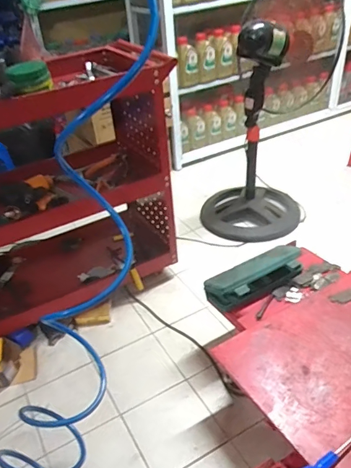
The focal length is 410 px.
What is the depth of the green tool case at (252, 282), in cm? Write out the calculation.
Opposite edges: (206, 297), (301, 253)
Physical size ≈ 28.7 cm
Apparent size = √((301 - 206)² + (297 - 253)²) = 105 px
Distance from the camera = focal length × physical size / apparent size = 410 × 28.7 / 105 = 112.1 cm
